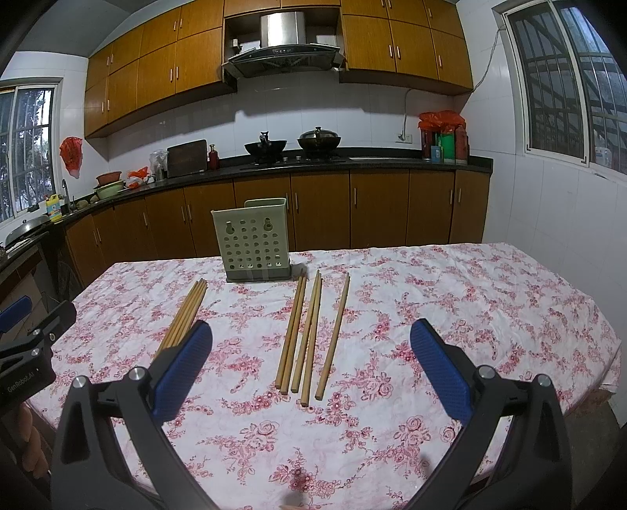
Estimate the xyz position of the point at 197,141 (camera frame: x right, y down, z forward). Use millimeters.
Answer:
(-1036, -1037, 1823)

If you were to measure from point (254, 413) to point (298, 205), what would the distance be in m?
1.444

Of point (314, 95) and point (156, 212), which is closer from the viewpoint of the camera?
point (156, 212)

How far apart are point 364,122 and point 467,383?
218.0 cm

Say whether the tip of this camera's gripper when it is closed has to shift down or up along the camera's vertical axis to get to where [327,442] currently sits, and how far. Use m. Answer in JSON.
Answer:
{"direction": "down", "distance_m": 0.139}

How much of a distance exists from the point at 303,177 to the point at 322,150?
0.325 meters

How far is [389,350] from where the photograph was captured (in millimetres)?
281

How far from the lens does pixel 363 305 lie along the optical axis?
0.376 m

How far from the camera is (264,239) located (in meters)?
0.425

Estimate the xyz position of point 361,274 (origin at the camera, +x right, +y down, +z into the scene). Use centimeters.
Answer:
(9.7, 3.6, 47.0)

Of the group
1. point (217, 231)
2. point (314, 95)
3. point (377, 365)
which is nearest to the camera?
point (377, 365)

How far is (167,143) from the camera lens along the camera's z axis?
183.0cm

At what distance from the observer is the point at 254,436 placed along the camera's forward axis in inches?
7.16

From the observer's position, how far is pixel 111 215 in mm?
1467

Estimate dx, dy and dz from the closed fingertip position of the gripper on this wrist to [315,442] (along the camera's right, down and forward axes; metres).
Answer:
(0.002, 0.139, 0.048)

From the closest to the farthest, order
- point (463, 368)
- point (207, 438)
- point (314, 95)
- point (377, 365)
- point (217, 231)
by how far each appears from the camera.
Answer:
point (463, 368), point (207, 438), point (377, 365), point (217, 231), point (314, 95)

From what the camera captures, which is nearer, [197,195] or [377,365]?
[377,365]

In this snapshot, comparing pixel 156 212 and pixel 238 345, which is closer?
pixel 238 345

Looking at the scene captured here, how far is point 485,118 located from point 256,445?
2.270 meters

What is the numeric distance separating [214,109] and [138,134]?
911 mm

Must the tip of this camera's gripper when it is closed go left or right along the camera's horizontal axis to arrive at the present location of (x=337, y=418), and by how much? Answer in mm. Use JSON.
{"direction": "right", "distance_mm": 25}

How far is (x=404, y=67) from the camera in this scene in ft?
4.310

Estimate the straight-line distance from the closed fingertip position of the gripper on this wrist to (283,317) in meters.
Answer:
0.239

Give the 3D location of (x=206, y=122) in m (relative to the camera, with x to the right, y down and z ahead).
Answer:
(-0.955, -1.204, 1.786)

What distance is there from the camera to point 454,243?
1.692 meters

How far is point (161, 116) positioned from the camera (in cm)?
171.7

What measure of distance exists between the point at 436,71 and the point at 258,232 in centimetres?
200.0
